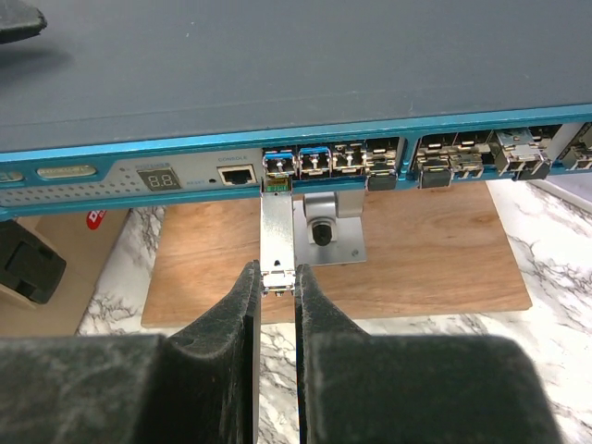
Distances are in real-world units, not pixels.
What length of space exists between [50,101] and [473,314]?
1.367 feet

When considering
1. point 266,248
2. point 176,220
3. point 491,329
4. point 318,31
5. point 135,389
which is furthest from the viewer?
point 176,220

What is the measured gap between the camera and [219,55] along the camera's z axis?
0.169 m

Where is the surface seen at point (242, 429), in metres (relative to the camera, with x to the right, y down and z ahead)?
(-0.011, 0.041, 0.072)

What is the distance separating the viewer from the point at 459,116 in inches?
5.52

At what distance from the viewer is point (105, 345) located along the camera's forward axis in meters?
0.034

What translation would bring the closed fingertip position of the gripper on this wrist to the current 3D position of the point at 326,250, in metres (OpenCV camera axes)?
(0.039, 0.012, 0.297)

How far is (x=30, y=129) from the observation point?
0.501ft

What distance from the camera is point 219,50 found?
171 millimetres

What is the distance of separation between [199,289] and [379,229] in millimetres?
235

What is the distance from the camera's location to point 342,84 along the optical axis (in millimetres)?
152

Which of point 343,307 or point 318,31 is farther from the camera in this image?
point 343,307

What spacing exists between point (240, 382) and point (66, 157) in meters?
0.127

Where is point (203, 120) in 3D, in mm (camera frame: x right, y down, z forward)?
(-39, -42, 148)

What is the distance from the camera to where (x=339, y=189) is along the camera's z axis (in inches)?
6.84

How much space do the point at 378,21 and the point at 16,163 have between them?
0.173m

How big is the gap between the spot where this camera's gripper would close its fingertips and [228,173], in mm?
53

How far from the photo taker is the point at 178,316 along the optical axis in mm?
424

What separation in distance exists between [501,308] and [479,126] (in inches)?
12.51

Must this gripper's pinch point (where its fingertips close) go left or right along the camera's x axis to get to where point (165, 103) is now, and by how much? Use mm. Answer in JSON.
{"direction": "left", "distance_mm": 52}

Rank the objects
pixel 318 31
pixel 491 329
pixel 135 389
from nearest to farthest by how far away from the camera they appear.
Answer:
pixel 135 389, pixel 318 31, pixel 491 329

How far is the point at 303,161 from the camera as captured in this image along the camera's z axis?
0.152 m

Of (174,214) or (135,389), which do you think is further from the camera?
(174,214)

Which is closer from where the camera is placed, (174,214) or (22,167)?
(22,167)

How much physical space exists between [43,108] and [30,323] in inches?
11.79

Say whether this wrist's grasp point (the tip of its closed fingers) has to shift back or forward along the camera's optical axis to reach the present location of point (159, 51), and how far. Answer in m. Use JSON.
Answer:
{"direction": "forward", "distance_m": 0.025}

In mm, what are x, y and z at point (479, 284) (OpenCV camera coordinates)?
(203, 67, 404)
